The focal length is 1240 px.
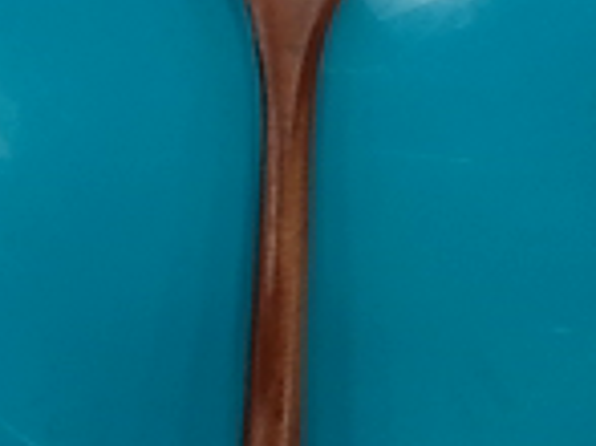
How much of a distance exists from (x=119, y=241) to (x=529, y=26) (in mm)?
79

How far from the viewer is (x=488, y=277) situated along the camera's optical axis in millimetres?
215

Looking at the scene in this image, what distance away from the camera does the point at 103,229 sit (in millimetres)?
209

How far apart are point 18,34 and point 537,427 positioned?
0.110m

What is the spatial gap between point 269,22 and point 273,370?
5.7 centimetres

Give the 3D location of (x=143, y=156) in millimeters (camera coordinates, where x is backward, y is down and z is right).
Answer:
(-209, -11, -26)

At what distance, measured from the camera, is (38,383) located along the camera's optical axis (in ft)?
0.681

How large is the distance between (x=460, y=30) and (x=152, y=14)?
53 mm

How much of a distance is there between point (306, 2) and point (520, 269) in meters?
0.058

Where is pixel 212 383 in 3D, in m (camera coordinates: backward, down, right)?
(-0.211, 0.027, -0.014)

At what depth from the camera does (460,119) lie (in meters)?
0.213

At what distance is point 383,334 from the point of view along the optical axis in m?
0.214

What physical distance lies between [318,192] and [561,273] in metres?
0.043

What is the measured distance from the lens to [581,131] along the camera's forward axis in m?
0.215

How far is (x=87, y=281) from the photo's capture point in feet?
0.684

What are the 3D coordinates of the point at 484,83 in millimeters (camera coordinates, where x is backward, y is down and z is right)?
(-214, -24, 32)

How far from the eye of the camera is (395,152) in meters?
0.213

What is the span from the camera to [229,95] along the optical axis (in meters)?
0.210
